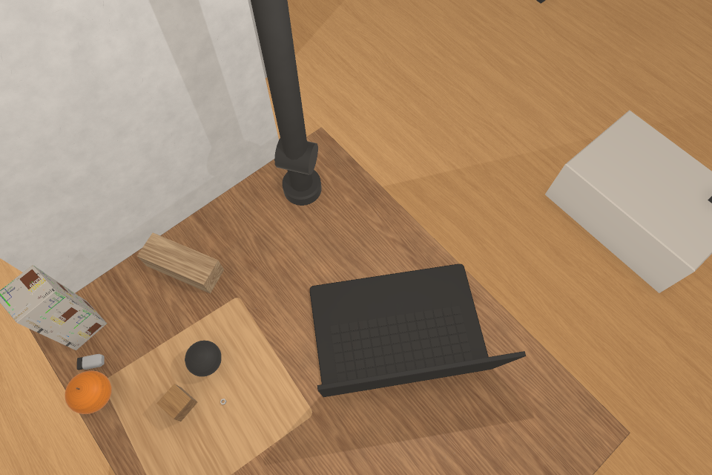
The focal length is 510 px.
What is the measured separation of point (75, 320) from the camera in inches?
37.15

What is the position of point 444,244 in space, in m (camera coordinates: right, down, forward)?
(0.345, 0.027, 1.998)

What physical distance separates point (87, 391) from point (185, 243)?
1.128 feet

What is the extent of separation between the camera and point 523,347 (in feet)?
3.323

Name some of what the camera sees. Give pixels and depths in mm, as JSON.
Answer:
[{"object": "cube", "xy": [176, 402], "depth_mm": 924}, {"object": "block", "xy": [181, 263], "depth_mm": 1030}]

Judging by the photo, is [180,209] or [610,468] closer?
[180,209]

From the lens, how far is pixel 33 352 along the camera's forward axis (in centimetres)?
181.4

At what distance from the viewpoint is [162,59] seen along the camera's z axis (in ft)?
3.655

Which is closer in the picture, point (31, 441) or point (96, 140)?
point (96, 140)

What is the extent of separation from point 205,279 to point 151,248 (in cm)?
13.6

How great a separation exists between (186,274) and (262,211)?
22.0 cm

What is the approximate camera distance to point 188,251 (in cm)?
104.1

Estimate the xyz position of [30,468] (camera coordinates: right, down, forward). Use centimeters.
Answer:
(-104.8, 74.5, 165.5)

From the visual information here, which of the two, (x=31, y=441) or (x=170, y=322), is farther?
(x=31, y=441)

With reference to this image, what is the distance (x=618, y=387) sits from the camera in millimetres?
1770

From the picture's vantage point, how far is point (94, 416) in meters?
0.955

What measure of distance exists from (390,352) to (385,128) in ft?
4.679

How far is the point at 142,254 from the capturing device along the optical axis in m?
1.038
